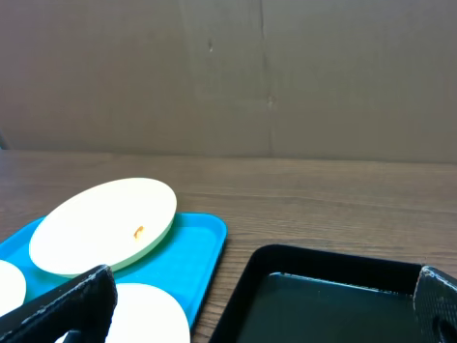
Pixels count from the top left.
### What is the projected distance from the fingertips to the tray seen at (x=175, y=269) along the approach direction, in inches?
8.4 inches from the fingertips.

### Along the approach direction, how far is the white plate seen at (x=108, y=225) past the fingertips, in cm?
29.5 centimeters more.

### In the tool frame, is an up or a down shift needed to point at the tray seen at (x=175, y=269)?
In the tool frame, the vertical direction toward the tray seen at (x=175, y=269) is down.

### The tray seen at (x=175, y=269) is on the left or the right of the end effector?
Pretty sure it's left.

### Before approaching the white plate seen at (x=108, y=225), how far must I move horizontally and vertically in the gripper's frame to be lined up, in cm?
Shift 22.2 centimeters to the left and 18.7 centimeters down.

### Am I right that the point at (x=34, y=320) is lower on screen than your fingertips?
Yes.

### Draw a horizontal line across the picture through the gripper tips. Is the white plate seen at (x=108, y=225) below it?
No.

